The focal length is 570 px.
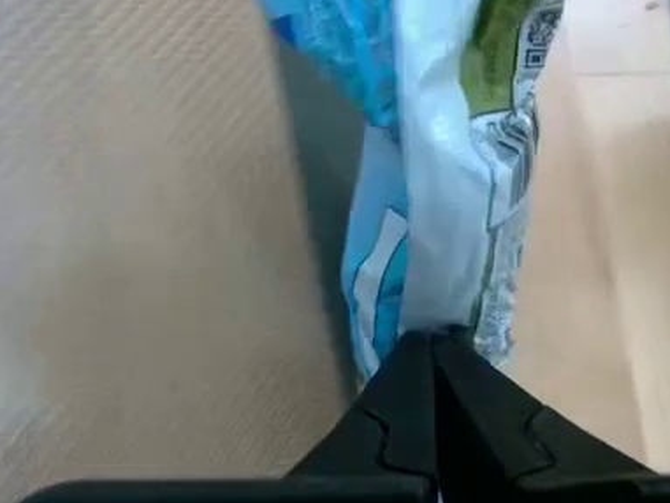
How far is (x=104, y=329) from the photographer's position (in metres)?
0.111

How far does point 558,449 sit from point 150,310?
8.1 cm

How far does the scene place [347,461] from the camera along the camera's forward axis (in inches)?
2.42

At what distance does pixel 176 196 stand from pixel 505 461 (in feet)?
0.271

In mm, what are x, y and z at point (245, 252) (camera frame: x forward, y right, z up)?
(122, -19, 0)

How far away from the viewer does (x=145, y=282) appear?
0.114m

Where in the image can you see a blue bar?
(331, 36)

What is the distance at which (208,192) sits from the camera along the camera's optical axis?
120 millimetres

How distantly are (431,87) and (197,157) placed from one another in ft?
0.176

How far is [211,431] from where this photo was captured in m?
0.117

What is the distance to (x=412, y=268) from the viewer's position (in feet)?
0.322

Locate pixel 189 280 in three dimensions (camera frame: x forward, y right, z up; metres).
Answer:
(0.117, -0.029, -0.006)

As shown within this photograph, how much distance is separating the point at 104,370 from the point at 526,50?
95mm

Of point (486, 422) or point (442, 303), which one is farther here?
point (442, 303)

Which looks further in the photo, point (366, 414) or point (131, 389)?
point (131, 389)

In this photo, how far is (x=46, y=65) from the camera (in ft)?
0.362

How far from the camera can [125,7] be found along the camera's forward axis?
0.381 ft
